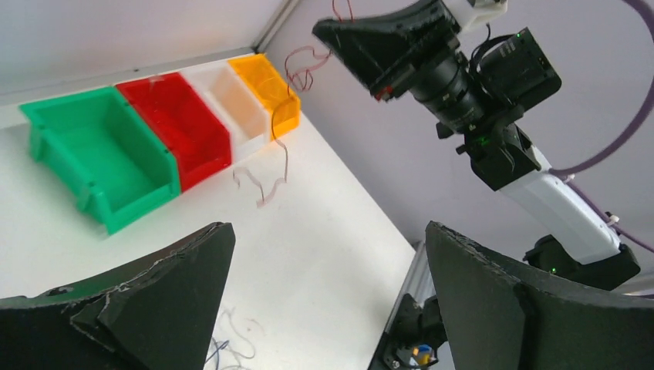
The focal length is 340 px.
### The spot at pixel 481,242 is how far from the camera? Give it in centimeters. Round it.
88 centimeters

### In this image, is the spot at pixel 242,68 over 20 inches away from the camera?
Yes

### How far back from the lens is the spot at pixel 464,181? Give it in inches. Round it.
32 inches

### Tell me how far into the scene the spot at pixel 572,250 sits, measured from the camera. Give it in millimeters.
430 millimeters

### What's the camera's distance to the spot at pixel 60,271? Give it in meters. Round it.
0.40 meters

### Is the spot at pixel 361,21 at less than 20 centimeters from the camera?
No

